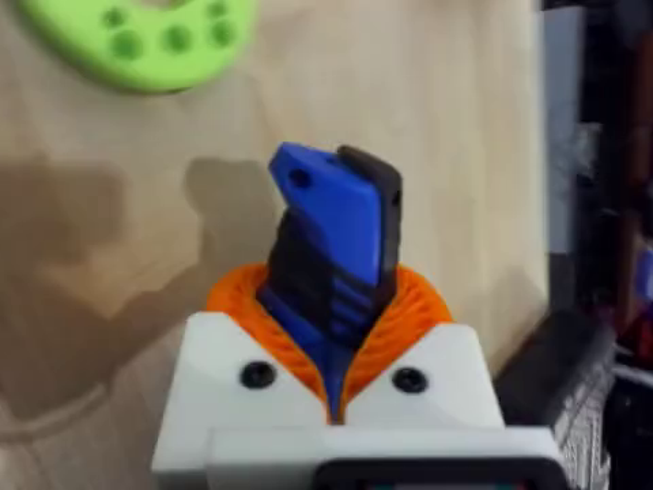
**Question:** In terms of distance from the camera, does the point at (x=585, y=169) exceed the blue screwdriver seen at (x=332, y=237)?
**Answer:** yes

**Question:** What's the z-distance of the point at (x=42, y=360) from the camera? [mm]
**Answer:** ~169 mm

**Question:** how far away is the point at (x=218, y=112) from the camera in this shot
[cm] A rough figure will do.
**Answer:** ~20 cm

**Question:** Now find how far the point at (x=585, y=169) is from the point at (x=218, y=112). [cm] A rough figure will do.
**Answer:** ~127 cm

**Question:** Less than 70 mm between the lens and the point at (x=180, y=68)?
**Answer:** no

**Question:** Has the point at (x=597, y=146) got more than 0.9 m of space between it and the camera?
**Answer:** yes

